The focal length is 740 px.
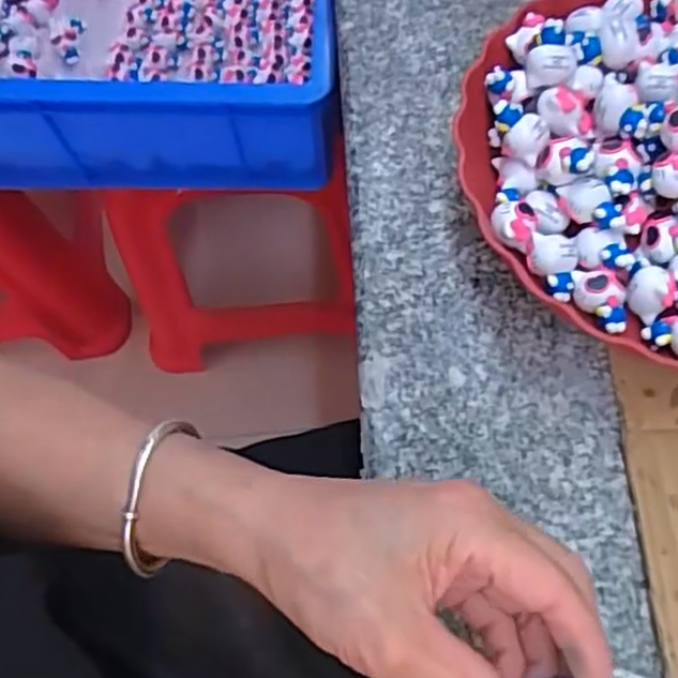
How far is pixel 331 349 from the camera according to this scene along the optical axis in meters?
1.059

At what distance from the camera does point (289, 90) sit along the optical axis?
22.03 inches

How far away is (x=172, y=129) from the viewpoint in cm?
62.1

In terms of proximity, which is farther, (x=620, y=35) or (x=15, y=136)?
(x=15, y=136)

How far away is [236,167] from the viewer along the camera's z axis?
0.674 m

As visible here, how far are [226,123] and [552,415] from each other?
385mm

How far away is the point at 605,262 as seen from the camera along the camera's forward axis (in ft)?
1.143

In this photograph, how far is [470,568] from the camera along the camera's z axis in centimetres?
25.2

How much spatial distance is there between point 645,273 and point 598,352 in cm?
4.6

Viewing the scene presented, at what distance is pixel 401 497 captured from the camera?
266mm

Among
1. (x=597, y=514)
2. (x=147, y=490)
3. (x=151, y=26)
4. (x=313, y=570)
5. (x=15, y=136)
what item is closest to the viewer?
(x=313, y=570)

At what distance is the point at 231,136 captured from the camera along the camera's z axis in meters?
0.628

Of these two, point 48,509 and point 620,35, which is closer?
point 48,509

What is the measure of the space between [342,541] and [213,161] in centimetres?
47.9

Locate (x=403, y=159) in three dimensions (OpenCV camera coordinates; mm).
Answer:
(36, -101, 409)

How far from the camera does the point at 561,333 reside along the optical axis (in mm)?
367

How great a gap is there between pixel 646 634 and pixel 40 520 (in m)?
0.253

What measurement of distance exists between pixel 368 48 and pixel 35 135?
332 millimetres

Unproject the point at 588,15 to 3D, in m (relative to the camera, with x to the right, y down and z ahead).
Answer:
(0.136, -0.177, 0.380)

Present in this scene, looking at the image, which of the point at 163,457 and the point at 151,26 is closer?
the point at 163,457

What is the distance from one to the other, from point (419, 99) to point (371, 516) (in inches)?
10.25

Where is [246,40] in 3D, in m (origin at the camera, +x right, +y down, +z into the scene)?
(-0.090, -0.296, 0.726)

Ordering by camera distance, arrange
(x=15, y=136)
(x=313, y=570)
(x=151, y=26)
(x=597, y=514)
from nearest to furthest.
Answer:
(x=313, y=570) → (x=597, y=514) → (x=15, y=136) → (x=151, y=26)
